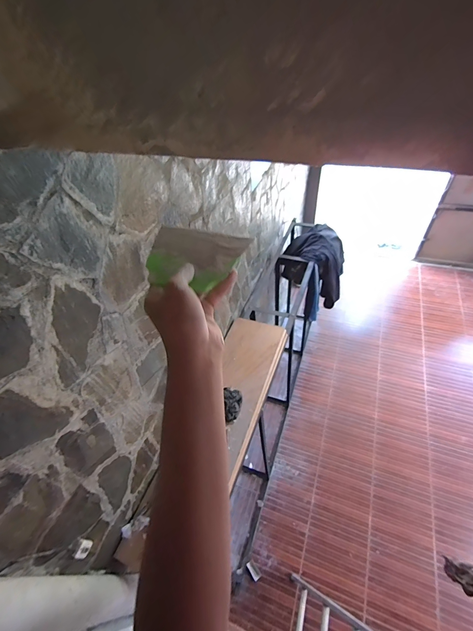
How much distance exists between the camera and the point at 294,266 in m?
2.294

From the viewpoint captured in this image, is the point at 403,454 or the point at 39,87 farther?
the point at 403,454

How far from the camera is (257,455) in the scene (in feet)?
7.738

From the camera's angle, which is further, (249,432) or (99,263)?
(249,432)

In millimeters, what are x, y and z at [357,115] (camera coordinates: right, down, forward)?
(102, -169, 246)

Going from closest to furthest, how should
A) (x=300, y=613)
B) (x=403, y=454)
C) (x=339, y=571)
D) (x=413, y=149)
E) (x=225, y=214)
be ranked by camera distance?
(x=413, y=149), (x=225, y=214), (x=300, y=613), (x=339, y=571), (x=403, y=454)

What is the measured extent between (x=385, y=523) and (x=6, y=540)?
2327mm

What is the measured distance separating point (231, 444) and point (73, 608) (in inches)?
26.36

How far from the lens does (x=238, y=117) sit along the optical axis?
0.280 metres

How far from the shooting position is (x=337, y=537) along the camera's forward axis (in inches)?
79.32

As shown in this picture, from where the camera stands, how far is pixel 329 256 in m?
2.170

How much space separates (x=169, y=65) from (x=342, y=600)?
8.666 ft

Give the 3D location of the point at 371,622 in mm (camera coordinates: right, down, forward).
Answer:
(817, 1849, 1753)

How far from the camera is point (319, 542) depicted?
199.8cm

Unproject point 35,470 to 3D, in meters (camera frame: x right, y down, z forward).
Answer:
(-0.443, 0.342, 0.641)

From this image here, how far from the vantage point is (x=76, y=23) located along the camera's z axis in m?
0.271

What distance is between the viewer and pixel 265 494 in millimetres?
2196

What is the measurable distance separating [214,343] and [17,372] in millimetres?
481

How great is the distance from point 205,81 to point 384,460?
9.041 ft

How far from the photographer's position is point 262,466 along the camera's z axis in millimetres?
2341

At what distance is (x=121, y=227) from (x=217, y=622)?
0.730 meters

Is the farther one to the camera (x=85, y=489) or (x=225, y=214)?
(x=225, y=214)

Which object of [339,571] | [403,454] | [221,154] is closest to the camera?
[221,154]
